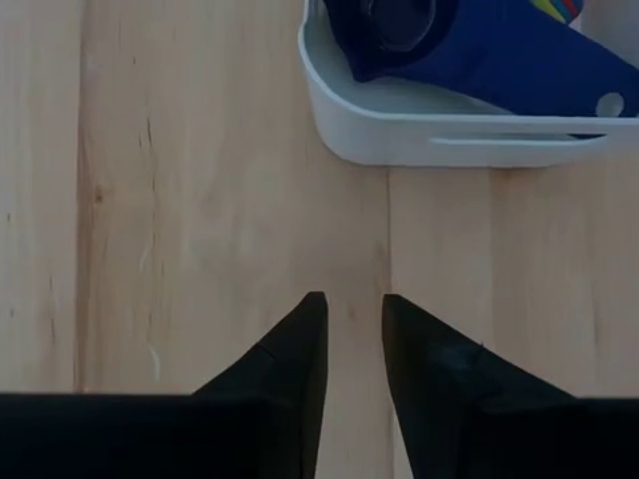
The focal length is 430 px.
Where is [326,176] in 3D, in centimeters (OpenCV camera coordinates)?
(0.3, -2.8, 19.3)

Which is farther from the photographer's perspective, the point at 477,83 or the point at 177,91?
the point at 177,91

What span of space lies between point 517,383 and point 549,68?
0.450 ft

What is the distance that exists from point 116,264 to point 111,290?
0.038 ft

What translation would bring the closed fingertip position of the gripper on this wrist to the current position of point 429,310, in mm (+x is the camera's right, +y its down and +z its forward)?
(38, 12, 81)

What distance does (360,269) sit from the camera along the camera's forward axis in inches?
7.51

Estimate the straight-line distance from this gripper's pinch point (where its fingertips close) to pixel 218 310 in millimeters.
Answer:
96

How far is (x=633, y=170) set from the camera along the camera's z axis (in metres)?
0.197

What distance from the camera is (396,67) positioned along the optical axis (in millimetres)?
173

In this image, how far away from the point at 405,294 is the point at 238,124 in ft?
0.348

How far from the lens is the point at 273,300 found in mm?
189

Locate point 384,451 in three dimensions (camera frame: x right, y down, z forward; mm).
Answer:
(28, 93, 186)

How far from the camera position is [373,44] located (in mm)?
179

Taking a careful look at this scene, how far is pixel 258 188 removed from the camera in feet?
0.629

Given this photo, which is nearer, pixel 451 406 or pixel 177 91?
pixel 451 406

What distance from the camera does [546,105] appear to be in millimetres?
164

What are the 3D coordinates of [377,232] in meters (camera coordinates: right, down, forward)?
(0.026, -0.003, 0.192)

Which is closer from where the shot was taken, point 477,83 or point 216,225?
point 477,83

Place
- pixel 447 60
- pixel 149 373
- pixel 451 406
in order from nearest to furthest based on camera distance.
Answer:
1. pixel 451 406
2. pixel 447 60
3. pixel 149 373

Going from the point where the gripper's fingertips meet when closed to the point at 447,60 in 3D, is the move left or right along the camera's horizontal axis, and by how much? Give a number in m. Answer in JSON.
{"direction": "right", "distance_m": 0.038}

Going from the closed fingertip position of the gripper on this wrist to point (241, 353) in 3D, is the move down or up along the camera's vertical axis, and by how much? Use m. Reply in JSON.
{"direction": "down", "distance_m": 0.029}

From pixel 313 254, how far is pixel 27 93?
0.146 metres

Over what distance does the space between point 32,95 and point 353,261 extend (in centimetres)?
16.1

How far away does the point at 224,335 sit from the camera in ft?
0.614

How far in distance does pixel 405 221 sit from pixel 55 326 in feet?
0.522

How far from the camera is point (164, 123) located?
0.192 meters

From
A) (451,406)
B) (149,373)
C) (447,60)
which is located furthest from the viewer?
(149,373)
